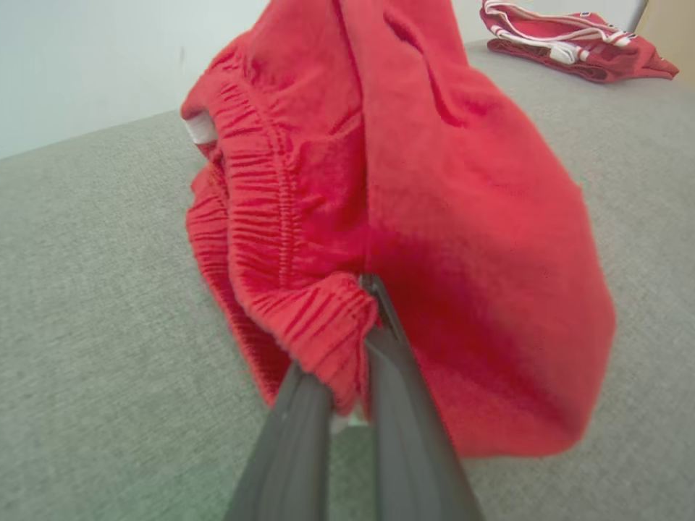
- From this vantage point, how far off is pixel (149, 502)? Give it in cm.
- 9.2 cm.
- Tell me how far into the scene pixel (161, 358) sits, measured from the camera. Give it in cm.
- 12.0 cm.
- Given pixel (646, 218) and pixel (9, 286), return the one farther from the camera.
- Pixel (646, 218).
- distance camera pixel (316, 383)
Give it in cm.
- 7.6 cm.
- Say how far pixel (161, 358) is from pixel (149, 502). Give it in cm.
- 4.4 cm.
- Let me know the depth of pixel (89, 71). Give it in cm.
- 37.3 cm.
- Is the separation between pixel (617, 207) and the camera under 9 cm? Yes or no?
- No.
